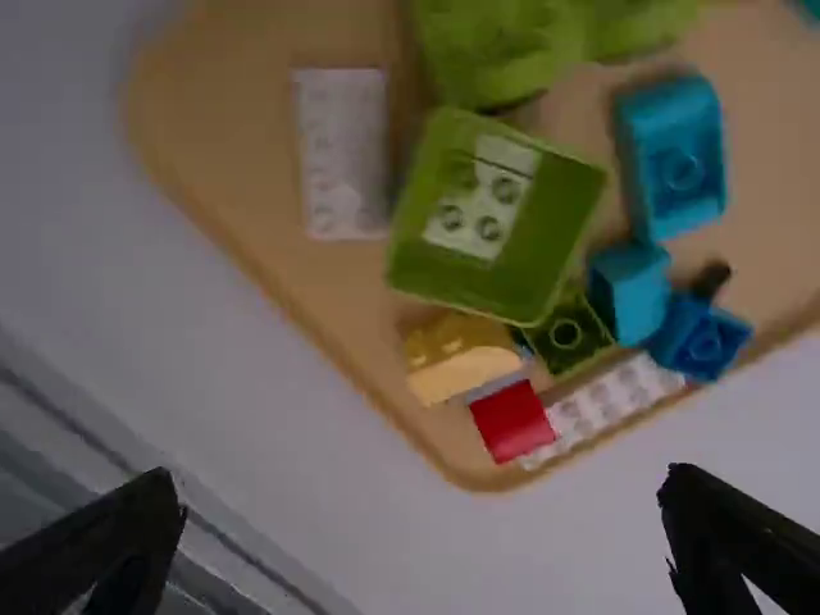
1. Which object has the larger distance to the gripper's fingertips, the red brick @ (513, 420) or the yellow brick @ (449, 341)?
red brick
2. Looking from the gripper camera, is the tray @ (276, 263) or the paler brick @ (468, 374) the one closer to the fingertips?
paler brick
